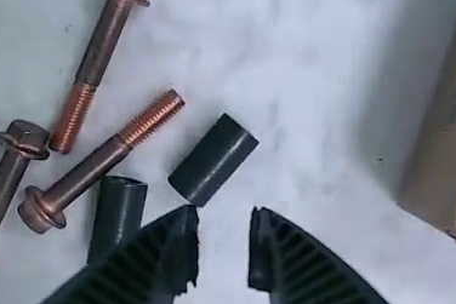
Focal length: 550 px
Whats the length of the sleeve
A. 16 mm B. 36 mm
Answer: B
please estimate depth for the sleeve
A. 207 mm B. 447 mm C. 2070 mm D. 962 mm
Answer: A
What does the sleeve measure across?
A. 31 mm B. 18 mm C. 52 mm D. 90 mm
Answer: B
